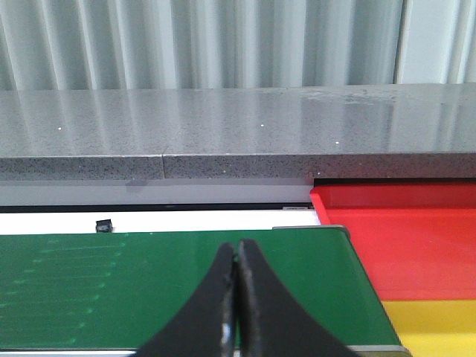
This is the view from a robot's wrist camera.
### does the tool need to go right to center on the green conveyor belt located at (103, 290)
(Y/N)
N

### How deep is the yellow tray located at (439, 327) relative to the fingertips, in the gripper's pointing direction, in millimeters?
162

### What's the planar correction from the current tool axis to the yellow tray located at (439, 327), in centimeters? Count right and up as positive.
[17.6, -17.6]

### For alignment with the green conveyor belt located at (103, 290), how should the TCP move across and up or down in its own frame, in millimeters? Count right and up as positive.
[-112, -127]

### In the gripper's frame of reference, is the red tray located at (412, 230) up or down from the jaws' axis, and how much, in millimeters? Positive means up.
-177

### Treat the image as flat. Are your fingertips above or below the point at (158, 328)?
above

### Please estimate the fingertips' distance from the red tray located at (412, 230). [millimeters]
443

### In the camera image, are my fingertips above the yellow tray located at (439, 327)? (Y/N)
Y

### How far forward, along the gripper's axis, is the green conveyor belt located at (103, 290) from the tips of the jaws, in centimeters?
14.8

